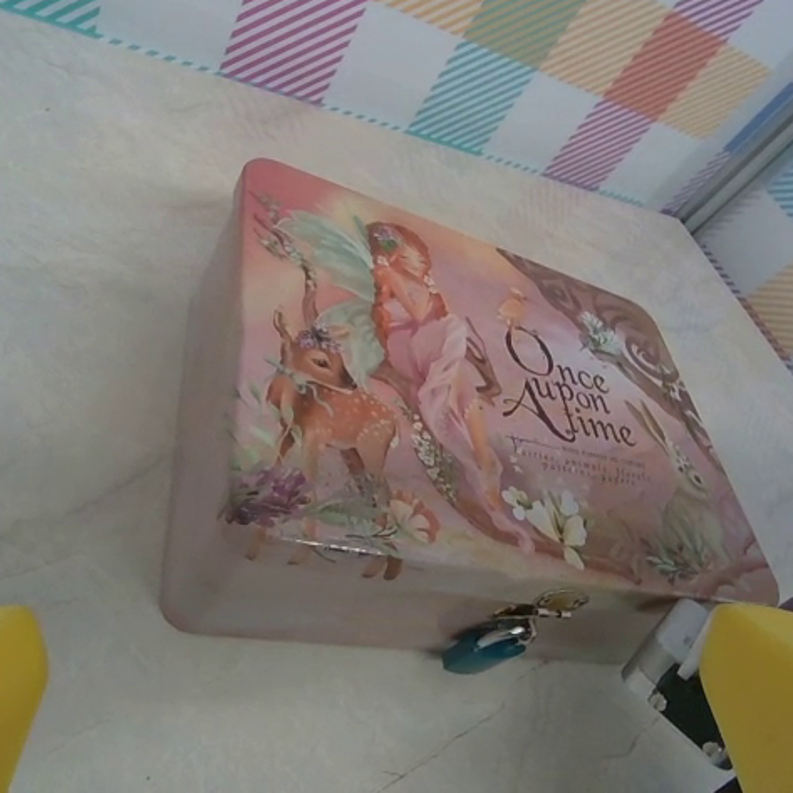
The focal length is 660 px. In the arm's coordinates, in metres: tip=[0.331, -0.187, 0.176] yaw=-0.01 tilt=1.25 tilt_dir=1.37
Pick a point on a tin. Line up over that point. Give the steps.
Tin: at (478, 408)
Where the gripper would land: below the picture
Offset right in the picture ≈ 0.083 m
Offset up in the picture ≈ 0.129 m
Picture right, in the arm's axes = (cos(yaw), sin(yaw)) = (cos(-0.01), sin(-0.01)) = (1.000, -0.010)
Picture up, in the arm's axes = (-sin(yaw), cos(yaw)) = (0.010, 1.000)
Move = offset right * picture right + offset up * picture up = 0.083 * (1.000, -0.010) + 0.129 * (0.010, 1.000) = (0.084, 0.128) m
New position = tip + move = (0.331, -0.187) + (0.084, 0.128) = (0.415, -0.059) m
Distance to move = sqrt(0.084^2 + 0.128^2) = 0.153 m
Already lined up (within 0.02 m)? 0.153 >= 0.02, so no
